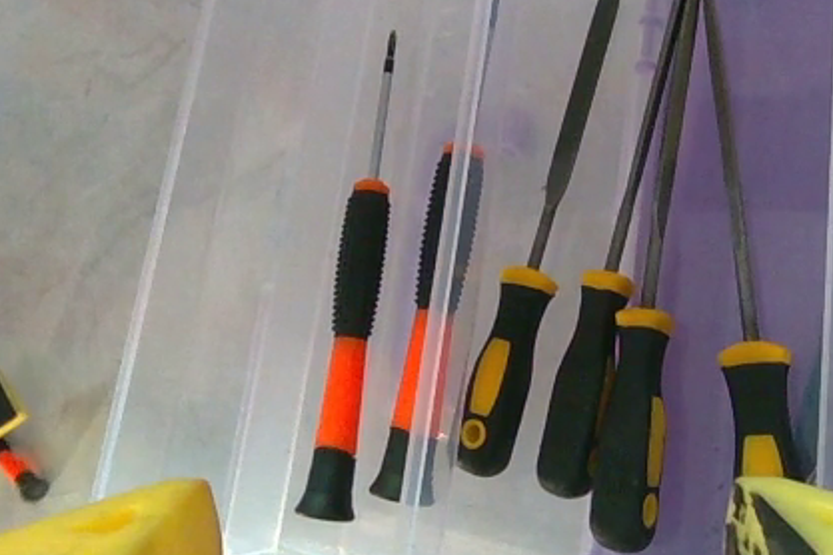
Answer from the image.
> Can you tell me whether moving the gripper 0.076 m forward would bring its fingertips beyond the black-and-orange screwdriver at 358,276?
No.
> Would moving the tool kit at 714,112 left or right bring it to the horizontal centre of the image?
Left.
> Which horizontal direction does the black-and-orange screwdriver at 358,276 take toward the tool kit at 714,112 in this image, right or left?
Right.
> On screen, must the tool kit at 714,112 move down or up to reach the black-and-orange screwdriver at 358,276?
Down.
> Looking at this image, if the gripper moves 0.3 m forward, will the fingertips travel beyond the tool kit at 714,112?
Yes.
